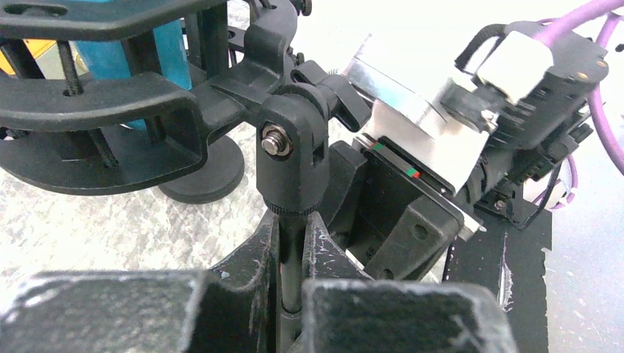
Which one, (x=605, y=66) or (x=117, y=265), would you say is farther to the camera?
(x=117, y=265)

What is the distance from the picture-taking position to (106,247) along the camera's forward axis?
330mm

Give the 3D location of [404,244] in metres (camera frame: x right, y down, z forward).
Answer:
(0.045, 0.032, 0.153)

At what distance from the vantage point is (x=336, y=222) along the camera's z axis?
0.180 metres

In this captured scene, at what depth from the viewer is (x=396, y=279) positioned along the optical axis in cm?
16.2

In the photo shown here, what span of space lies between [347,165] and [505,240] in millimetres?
342

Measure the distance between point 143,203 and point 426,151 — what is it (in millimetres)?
329

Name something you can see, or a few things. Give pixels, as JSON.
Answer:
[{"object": "stand pole", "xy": [291, 257]}]

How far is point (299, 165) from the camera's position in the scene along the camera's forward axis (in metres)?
0.097

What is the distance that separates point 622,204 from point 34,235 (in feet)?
2.512

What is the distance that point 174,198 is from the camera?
0.373 metres

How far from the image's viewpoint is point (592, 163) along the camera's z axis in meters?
0.514

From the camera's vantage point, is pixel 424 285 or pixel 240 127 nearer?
pixel 424 285

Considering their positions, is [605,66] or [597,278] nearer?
[605,66]

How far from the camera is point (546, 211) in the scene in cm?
43.9

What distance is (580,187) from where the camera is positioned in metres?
0.478

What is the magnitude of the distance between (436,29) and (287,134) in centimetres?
68.3

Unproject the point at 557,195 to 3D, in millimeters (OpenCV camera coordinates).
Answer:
(358, 24, 456)
